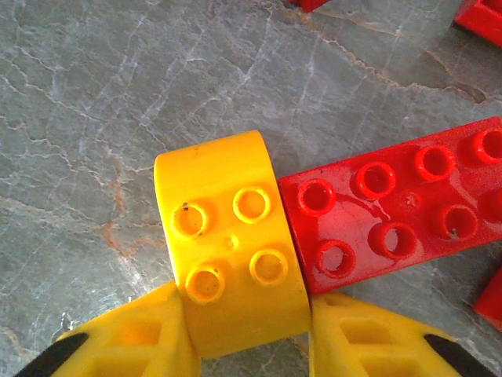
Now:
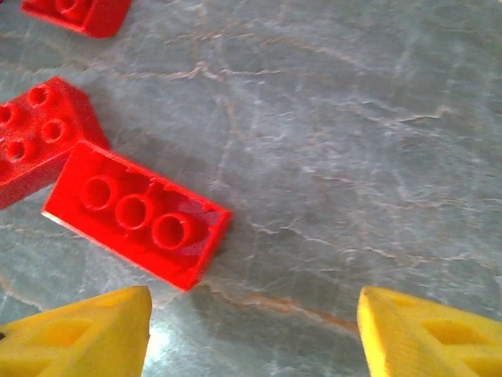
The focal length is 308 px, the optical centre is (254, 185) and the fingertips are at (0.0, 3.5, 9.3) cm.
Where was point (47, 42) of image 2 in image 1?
[427, 49]
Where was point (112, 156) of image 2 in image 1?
out of view
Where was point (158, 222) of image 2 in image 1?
out of view
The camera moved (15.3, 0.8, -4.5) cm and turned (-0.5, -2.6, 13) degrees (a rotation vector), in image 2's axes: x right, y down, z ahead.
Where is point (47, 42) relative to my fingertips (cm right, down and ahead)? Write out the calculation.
Same point in image 1: (427, 49)
Lens distortion: small
With the camera's turn undone = (427, 49) rotated by (0.5, 2.6, -13) degrees = (410, 4)
Shift in x = 410 - 47 = 363 px
Pixels from centre = 410 - 254 = 156 px
Depth = (focal length * move right - pixels from centre * move ahead) / shift = (308 * 15.3 - 156 * (-4.5)) / 363 = (4712.4 - (-702)) / 363 = 5414.4 / 363 = 14.9 cm
Right of the camera: about -10.1 cm
Down from the camera: about -7.1 cm
Offset = (right, down, depth) - fingertips = (-10.1, -7.1, 14.9) - (0.0, 3.5, 9.3) = (-10.1, -10.6, 5.6) cm
Between the fingers? no
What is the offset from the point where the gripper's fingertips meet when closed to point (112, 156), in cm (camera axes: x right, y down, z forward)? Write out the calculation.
Same point in image 1: out of view, so can't triangulate
Estimated depth: about 11.1 cm
Right of the camera = (x - centre x) * depth / focal length = (112 - 254) * 11.1 / 308 = -5.1 cm
Down from the camera = (y - centre y) * depth / focal length = (156 - 185) * 11.1 / 308 = -1.0 cm
Offset = (right, down, depth) - fingertips = (-5.1, -1.0, 11.1) - (0.0, 3.5, 9.3) = (-5.1, -4.5, 1.8) cm
Between the fingers? no
